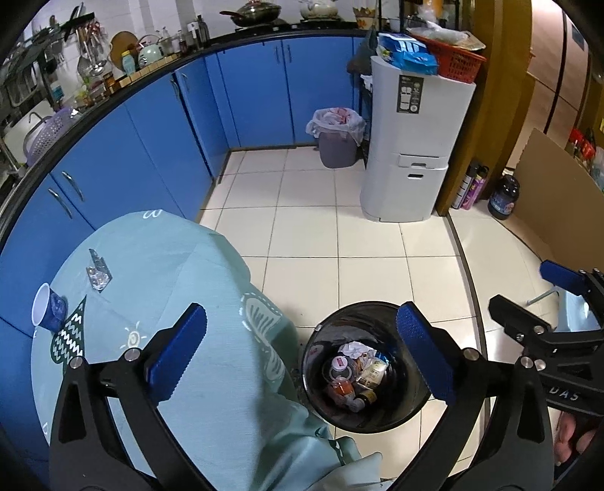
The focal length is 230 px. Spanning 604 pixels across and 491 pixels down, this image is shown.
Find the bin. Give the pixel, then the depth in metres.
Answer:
(402,393), 0.369 metres

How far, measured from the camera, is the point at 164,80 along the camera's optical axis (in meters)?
0.678

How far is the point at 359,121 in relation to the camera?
1095 mm

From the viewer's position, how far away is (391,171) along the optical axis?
82.0cm

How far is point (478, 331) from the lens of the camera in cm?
68.1

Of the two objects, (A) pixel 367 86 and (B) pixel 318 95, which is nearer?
(A) pixel 367 86

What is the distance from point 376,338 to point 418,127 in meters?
0.668

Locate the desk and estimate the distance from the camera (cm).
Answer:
[159, 264], 27.4 cm

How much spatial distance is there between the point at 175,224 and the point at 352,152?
113.6 centimetres

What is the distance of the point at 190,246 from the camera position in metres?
0.287

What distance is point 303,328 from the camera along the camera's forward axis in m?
0.791

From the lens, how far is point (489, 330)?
2.109ft

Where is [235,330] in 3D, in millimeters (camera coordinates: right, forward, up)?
(-67, 216, -89)

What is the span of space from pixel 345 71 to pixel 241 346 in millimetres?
1340

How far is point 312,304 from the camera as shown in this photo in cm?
84.2

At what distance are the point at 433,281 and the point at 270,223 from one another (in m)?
0.780

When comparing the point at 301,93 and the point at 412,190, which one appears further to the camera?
the point at 301,93

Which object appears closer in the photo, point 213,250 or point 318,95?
point 213,250

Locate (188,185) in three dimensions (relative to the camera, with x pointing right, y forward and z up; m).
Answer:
(-0.552, 1.015, 0.277)
